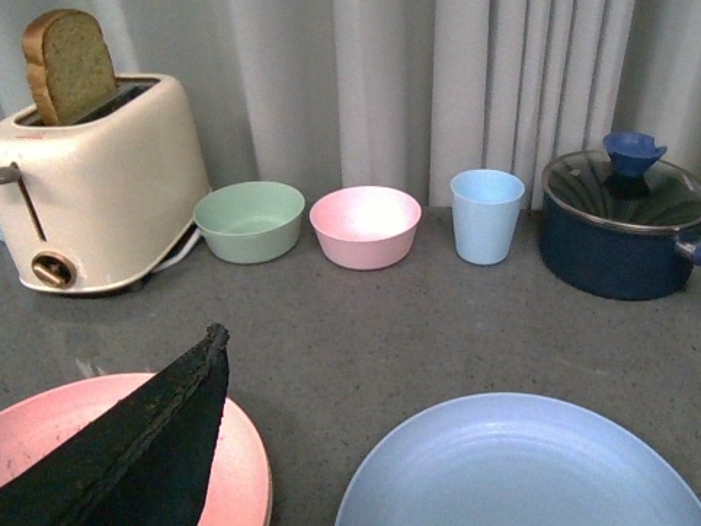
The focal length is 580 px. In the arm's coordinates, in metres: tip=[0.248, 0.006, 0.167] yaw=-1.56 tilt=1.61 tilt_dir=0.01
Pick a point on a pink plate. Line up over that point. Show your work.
Pink plate: pixel (6, 442)
Where the gripper would land: below the image
Error right in the image ≈ -0.286 m
Error up in the image ≈ 0.188 m
Image right, in the arm's axes = (cos(yaw), sin(yaw)) = (cos(-1.56), sin(-1.56)) = (0.011, -1.000)
Image up, in the arm's axes = (-sin(yaw), cos(yaw)) = (1.000, 0.011)
Move = error right · image right + error up · image up = -0.286 · (0.011, -1.000) + 0.188 · (1.000, 0.011) = (0.185, 0.288) m
Goal = tip + move = (0.248, 0.006) + (0.185, 0.288) = (0.433, 0.294) m
Length of the move = √(0.185² + 0.288²) = 0.342 m
Lined up to begin with (within 0.02 m)? 0.342 ≥ 0.02, so no
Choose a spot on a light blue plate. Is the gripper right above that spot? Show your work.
Light blue plate: pixel (492, 478)
Where the gripper would land: below the image
Error right in the image ≈ 0.034 m
Error up in the image ≈ 0.182 m
Image right, in the arm's axes = (cos(yaw), sin(yaw)) = (cos(-1.56), sin(-1.56)) = (0.011, -1.000)
Image up, in the arm's axes = (-sin(yaw), cos(yaw)) = (1.000, 0.011)
Move = error right · image right + error up · image up = 0.034 · (0.011, -1.000) + 0.182 · (1.000, 0.011) = (0.182, -0.032) m
Goal = tip + move = (0.248, 0.006) + (0.182, -0.032) = (0.430, -0.026) m
Length of the move = √(0.182² + (-0.032)²) = 0.185 m
Lined up (within 0.02 m)? 0.185 ≥ 0.02, so no
